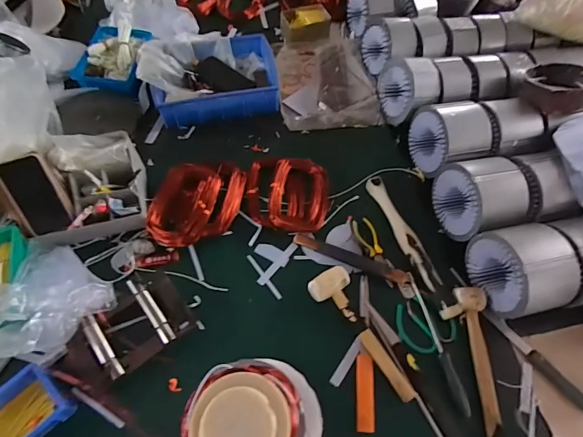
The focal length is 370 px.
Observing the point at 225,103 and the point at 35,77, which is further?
the point at 225,103

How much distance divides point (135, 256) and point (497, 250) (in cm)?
68.0

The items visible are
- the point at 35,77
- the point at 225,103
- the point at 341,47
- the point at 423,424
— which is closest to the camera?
the point at 423,424

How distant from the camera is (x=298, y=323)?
2.310 ft

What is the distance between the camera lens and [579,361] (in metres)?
0.661

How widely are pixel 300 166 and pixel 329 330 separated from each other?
14.08 inches

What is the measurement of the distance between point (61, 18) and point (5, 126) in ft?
2.079

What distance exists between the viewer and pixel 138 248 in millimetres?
736

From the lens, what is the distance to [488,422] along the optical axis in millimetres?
602

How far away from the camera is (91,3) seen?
1.143 meters

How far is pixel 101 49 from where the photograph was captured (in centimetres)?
95.3

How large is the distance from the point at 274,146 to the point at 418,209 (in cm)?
37.3

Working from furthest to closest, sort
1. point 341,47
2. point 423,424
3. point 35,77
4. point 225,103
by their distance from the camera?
point 341,47
point 225,103
point 35,77
point 423,424

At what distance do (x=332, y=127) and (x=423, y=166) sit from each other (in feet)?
0.800

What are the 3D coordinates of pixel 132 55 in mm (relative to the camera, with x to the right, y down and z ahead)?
(-403, -413, 955)

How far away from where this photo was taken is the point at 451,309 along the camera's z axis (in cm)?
68.7

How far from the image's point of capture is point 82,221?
0.710 meters

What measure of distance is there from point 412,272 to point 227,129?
1.804 ft

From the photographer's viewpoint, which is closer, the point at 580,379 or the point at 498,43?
the point at 580,379

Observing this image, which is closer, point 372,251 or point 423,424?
point 423,424

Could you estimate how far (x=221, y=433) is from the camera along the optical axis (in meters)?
0.387

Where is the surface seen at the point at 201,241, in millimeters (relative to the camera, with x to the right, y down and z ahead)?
(-183, 47, 770)

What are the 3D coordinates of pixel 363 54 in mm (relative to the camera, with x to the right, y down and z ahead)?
(198, -451, 1024)
